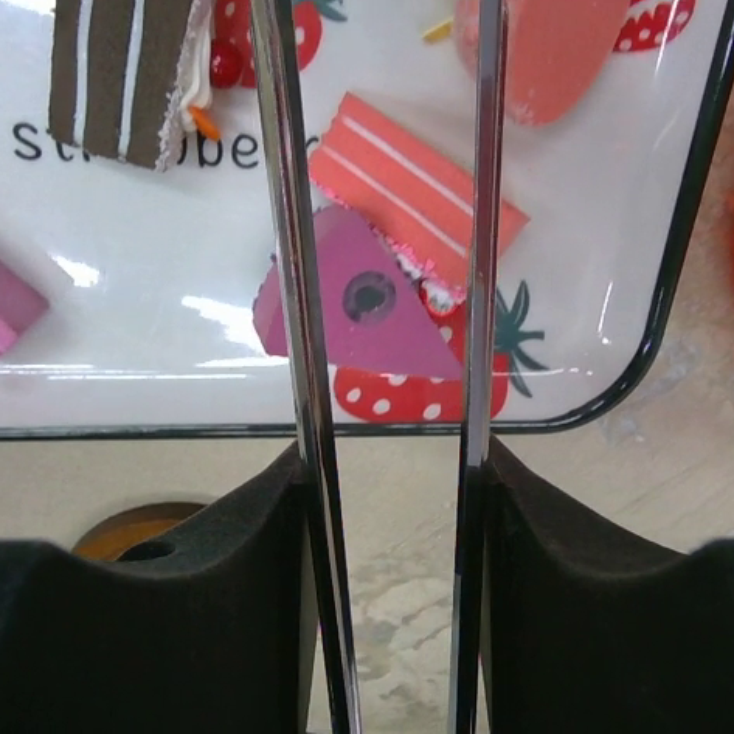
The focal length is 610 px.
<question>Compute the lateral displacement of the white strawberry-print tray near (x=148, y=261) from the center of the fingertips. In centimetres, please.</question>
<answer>9 centimetres left</answer>
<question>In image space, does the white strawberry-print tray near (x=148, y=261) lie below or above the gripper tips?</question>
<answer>above</answer>
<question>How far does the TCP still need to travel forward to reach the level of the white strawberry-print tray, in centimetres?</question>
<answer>8 centimetres</answer>
